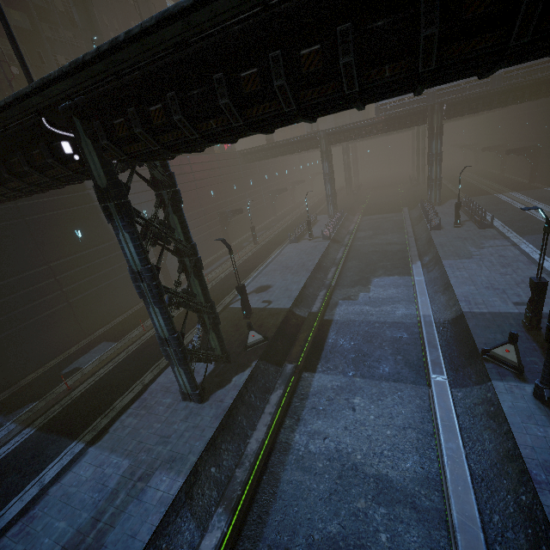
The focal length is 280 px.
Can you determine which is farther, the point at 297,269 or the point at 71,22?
the point at 71,22

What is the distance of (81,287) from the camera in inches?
802

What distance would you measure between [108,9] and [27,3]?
435 inches

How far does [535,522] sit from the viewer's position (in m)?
6.99

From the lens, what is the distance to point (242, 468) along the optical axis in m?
9.69

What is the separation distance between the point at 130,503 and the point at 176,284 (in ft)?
25.6

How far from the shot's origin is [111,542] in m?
8.07

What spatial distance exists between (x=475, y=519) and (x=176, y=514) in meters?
8.64

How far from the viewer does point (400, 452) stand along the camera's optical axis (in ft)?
32.4

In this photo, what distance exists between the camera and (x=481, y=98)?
30156mm

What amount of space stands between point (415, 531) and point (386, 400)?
4629mm

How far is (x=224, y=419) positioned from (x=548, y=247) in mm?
24628

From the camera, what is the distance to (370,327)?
55.4 feet

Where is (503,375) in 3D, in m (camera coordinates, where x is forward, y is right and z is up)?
(10.69, 8.87, -3.92)

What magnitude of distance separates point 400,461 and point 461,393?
4.11 meters

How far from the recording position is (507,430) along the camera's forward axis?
8.99 meters

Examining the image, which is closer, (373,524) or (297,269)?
(373,524)

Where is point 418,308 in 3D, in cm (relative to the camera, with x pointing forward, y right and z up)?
(1652, 864, -204)

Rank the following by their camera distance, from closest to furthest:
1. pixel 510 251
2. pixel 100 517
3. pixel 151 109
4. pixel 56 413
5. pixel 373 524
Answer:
pixel 151 109 < pixel 373 524 < pixel 100 517 < pixel 56 413 < pixel 510 251

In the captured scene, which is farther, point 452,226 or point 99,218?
point 452,226

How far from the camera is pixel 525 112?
39.9 m

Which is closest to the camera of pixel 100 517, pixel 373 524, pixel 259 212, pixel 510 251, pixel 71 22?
pixel 373 524

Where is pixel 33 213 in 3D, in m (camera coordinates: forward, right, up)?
(17.84, -15.64, 3.99)
